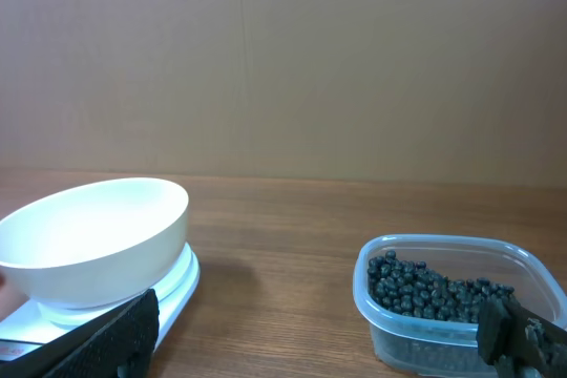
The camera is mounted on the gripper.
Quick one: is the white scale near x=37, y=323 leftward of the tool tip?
Yes

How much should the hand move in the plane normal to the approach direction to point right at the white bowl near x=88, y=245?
0.259 m left / 0.139 m down

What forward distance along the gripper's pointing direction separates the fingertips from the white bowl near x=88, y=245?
0.236 m

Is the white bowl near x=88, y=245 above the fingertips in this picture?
Yes

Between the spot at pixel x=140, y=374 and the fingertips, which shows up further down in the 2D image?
The spot at pixel x=140, y=374

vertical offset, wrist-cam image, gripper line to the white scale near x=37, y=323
0.166 m down

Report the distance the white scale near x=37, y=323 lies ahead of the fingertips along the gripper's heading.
0.152 m

